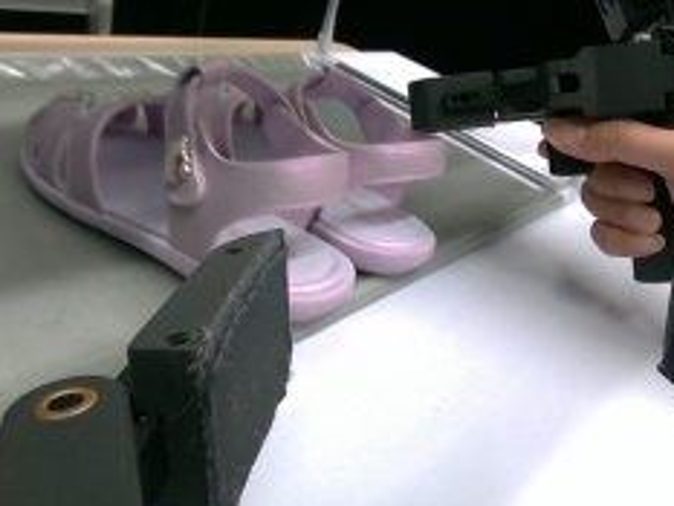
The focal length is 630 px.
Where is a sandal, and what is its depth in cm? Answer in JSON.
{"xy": [180, 169], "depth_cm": 21.6}
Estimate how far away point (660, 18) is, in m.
0.283
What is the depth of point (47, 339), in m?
0.201
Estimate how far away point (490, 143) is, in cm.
49.3
